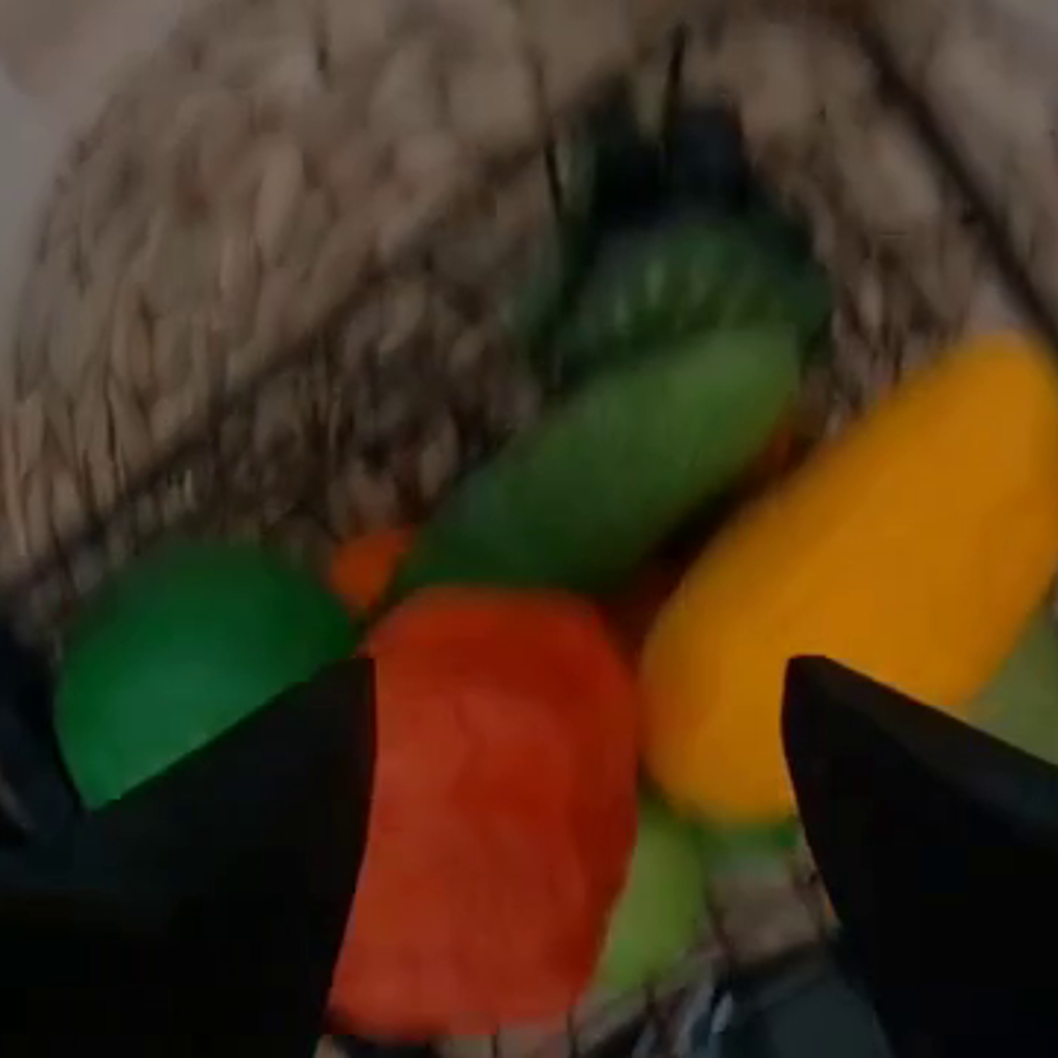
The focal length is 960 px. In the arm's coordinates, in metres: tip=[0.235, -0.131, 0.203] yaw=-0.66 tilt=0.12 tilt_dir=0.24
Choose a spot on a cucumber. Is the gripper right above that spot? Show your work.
Cucumber: pixel (630, 442)
Going straight down, the gripper lands at: (521, 516)
Gap right in the image ≈ 0.021 m
Gap up in the image ≈ 0.017 m
Image right, in the arm's axes = (cos(yaw), sin(yaw)) = (cos(-0.66), sin(-0.66)) = (0.790, -0.613)
Image up, in the arm's axes = (-sin(yaw), cos(yaw)) = (0.613, 0.790)
Move = gap right × image right + gap up × image up = 0.021 × (0.790, -0.613) + 0.017 × (0.613, 0.790) = (0.027, 0.001) m
New position = tip + move = (0.235, -0.131) + (0.027, 0.001) = (0.262, -0.130) m
Distance to move = √(0.027² + 0.001²) = 0.027 m
Lined up (within 0.02 m)? 0.027 ≥ 0.02, so no
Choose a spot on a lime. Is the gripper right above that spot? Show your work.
Lime: pixel (189, 662)
Going straight down, the gripper lands at: (521, 516)
Gap right in the image ≈ -0.067 m
Gap up in the image ≈ -0.024 m
Image right, in the arm's axes = (cos(yaw), sin(yaw)) = (cos(-0.66), sin(-0.66)) = (0.790, -0.613)
Image up, in the arm's axes = (-sin(yaw), cos(yaw)) = (0.613, 0.790)
Move = gap right × image right + gap up × image up = -0.067 × (0.790, -0.613) + (-0.024) × (0.613, 0.790) = (-0.068, 0.022) m
New position = tip + move = (0.235, -0.131) + (-0.068, 0.022) = (0.167, -0.109) m
Distance to move = √((-0.068)² + 0.022²) = 0.071 m
Lined up (within 0.02 m)? 0.071 ≥ 0.02, so no
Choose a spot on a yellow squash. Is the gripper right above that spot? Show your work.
Yellow squash: pixel (880, 574)
Going straight down, the gripper lands at: (521, 516)
Gap right in the image ≈ 0.064 m
Gap up in the image ≈ -0.006 m
Image right, in the arm's axes = (cos(yaw), sin(yaw)) = (cos(-0.66), sin(-0.66)) = (0.790, -0.613)
Image up, in the arm's axes = (-sin(yaw), cos(yaw)) = (0.613, 0.790)
Move = gap right × image right + gap up × image up = 0.064 × (0.790, -0.613) + (-0.006) × (0.613, 0.790) = (0.047, -0.044) m
New position = tip + move = (0.235, -0.131) + (0.047, -0.044) = (0.282, -0.175) m
Distance to move = √(0.047² + (-0.044)²) = 0.064 m
Lined up (within 0.02 m)? 0.064 ≥ 0.02, so no
